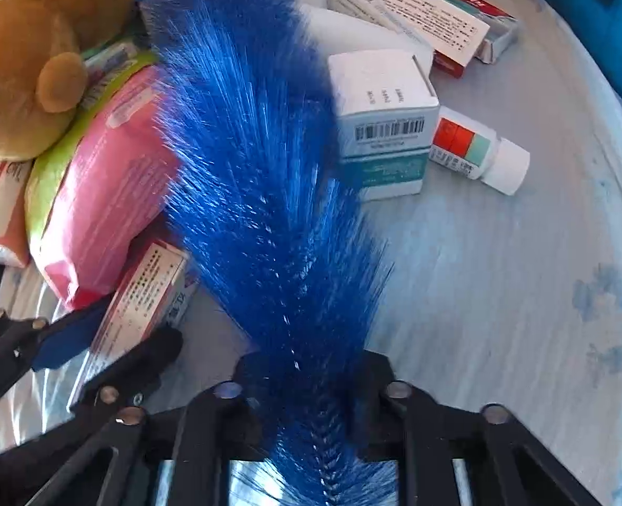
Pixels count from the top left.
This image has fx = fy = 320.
In this image, the depth of the spot at pixel x=211, y=81 is roughly 0.085 m.
In this image, the depth of the blue brush at x=257, y=158 is roughly 0.086 m.
In this image, the depth of the spot at pixel x=109, y=199 is roughly 0.114 m.
In this image, the depth of the spot at pixel x=208, y=414 is roughly 0.068 m.
